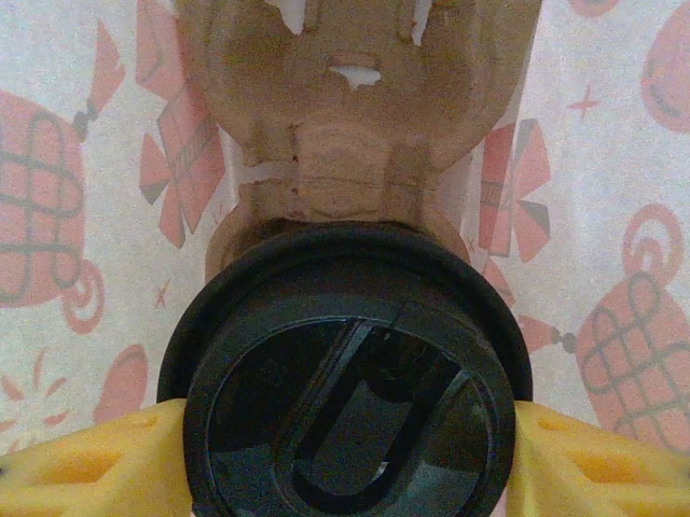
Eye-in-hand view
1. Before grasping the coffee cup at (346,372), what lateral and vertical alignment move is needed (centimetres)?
0.0 cm left and 2.0 cm up
